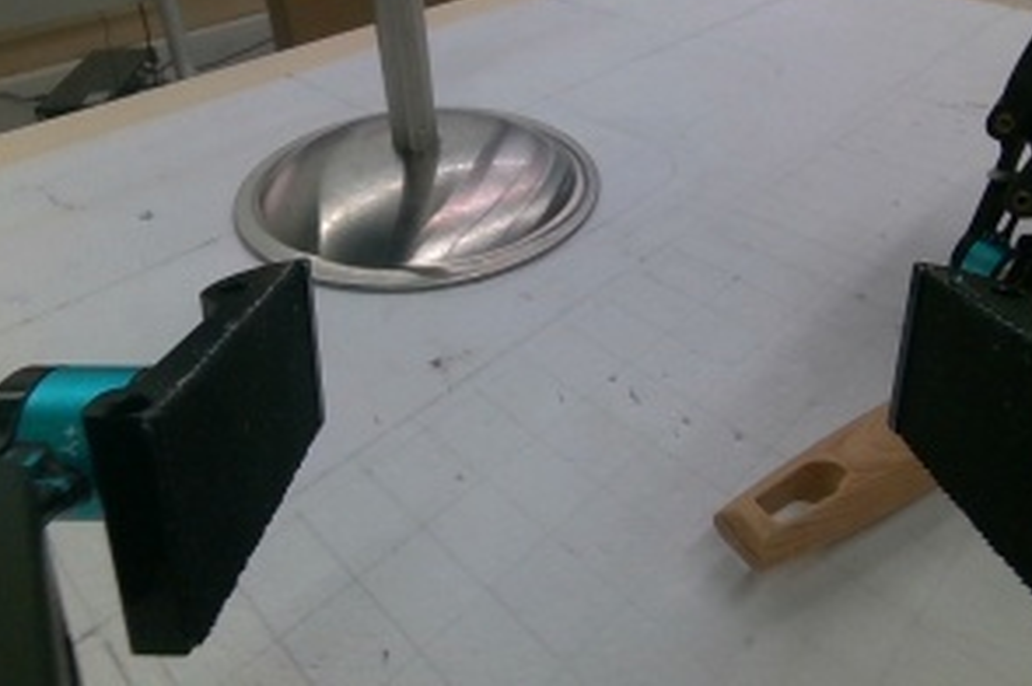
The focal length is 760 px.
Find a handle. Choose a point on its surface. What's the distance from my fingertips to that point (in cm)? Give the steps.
Where the fingertips would meet: pixel (596, 316), depth: about 11.4 cm
Handle: pixel (855, 481), depth: about 17.2 cm
Forward = object depth - fingertip depth = 17.2 - 11.4 = 5.8 cm
Right of the fingertips: about 6.4 cm
Down from the fingertips: about 4.2 cm
Distance = sqrt(forward^2 + right^2 + down^2) = sqrt(5.8^2 + 6.4^2 + 4.2^2) = 9.6 cm
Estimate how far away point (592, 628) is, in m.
0.16
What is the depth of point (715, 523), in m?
0.17
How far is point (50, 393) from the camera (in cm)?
7.7
